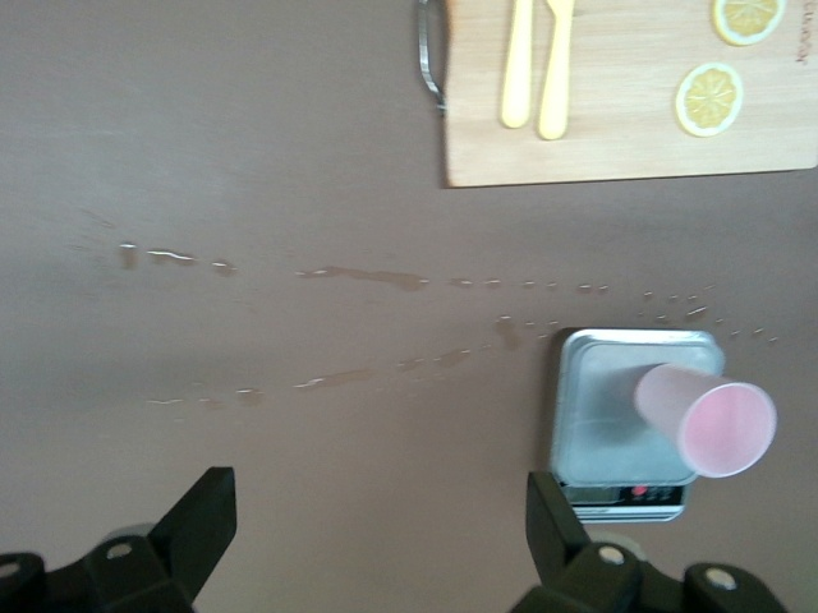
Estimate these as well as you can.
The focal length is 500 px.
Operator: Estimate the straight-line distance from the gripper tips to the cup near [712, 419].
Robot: about 31.2 cm
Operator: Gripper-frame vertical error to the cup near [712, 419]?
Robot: down 3.6 cm
